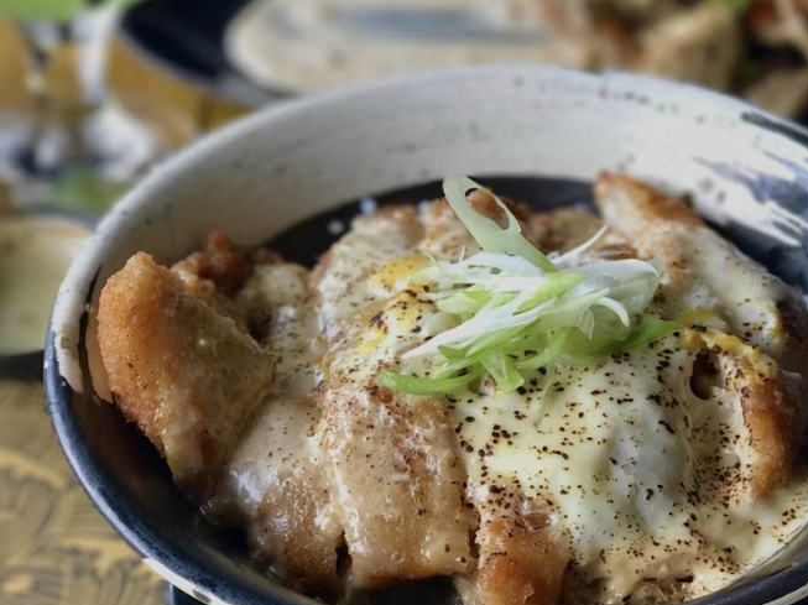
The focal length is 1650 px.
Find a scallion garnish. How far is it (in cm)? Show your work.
Pixel: (526, 306)
Opposite edges: (380, 373), (655, 291)
Size in pixels = √((655 - 380)² + (373 - 291)²) = 287 px
True size ≈ 6.1 cm
Distance = focal length · true size / size in pixels = 1650 · 6.1 / 287 = 35.1 cm
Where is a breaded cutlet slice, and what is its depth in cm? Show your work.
Pixel: (178, 370)
Opposite edges: (129, 261), (223, 462)
Size in pixels = √((223 - 129)² + (462 - 261)²) = 222 px
True size ≈ 4.6 cm
Distance = focal length · true size / size in pixels = 1650 · 4.6 / 222 = 34.2 cm
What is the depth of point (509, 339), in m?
0.346
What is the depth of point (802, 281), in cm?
40.0
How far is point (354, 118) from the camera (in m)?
0.440
